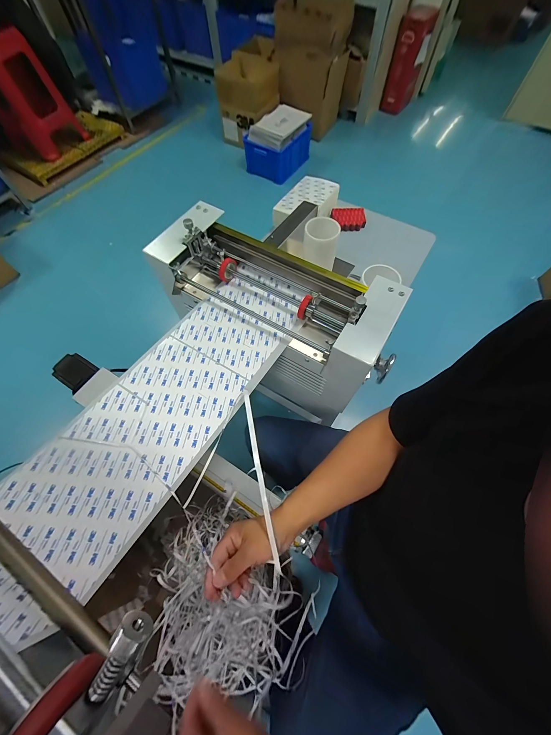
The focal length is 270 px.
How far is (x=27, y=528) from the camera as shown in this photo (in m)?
0.345

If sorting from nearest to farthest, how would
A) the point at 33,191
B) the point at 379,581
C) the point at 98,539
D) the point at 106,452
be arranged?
the point at 379,581 < the point at 98,539 < the point at 106,452 < the point at 33,191

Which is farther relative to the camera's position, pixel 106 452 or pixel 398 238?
pixel 398 238

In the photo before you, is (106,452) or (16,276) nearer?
(106,452)

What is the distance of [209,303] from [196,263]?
13.0cm

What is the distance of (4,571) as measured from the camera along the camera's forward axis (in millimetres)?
306

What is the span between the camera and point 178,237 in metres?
0.562

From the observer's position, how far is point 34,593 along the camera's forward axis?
0.977ft

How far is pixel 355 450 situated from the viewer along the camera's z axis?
393 mm

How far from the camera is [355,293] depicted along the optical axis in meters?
0.530

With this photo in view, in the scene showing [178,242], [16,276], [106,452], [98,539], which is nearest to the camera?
[98,539]

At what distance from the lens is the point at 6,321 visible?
1.561 meters

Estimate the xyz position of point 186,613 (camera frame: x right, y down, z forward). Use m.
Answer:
(-0.173, 0.483, 0.517)

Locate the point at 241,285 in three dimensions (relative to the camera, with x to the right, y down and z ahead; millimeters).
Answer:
(-75, -181, 605)

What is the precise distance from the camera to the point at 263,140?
1.807 m

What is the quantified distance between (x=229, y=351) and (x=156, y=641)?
1.744 feet

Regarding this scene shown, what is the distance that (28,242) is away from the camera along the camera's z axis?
175.9 centimetres

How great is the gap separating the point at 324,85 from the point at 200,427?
2633mm

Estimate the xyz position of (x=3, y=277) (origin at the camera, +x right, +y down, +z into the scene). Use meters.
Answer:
(-1.562, -0.516, 1.588)

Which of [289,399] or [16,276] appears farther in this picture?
[16,276]

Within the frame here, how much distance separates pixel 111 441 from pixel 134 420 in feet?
0.142

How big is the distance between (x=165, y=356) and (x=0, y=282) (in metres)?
1.797

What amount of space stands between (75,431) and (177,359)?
191mm
